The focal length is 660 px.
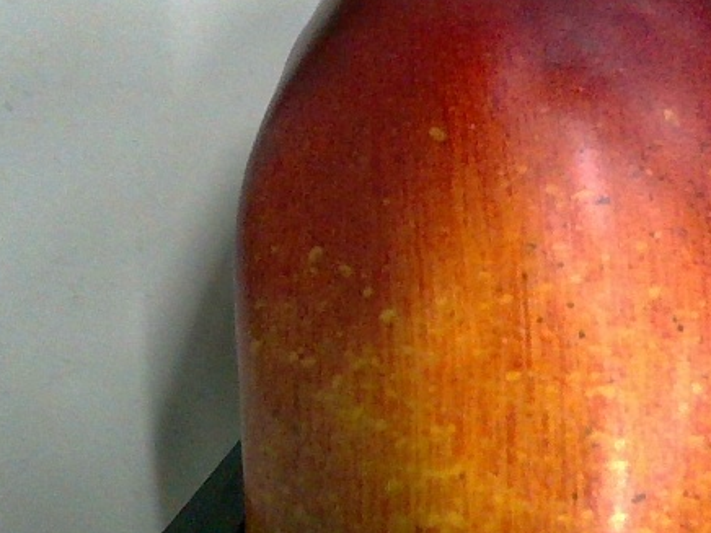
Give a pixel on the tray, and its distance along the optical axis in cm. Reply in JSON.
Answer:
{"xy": [44, 173], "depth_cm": 13.2}

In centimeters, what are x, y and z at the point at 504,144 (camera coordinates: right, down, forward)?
(1.3, -1.1, 5.7)

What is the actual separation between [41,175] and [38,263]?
1.8cm

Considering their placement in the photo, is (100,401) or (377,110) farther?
(100,401)

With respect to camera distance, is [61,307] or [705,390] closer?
[705,390]

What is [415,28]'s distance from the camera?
6.2 cm

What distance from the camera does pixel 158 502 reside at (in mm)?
108

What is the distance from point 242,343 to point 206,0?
9.3cm

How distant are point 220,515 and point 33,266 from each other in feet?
0.25

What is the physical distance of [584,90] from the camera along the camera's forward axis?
0.06 metres

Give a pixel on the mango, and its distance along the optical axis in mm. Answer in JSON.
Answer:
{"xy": [534, 269], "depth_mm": 55}

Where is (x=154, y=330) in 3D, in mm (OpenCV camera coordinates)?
(-36, 11, 123)

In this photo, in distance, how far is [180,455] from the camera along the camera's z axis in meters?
0.12

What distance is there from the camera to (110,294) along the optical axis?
125 millimetres

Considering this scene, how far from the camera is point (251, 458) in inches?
2.71

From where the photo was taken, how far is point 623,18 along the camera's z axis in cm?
6.0

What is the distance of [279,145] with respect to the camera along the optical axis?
68 millimetres

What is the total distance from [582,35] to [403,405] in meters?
0.04
